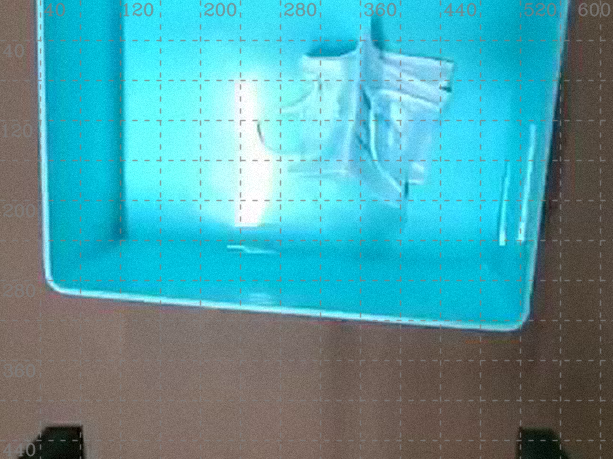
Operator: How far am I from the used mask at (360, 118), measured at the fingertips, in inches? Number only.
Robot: 15.5
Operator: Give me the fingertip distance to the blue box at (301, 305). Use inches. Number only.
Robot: 13.1
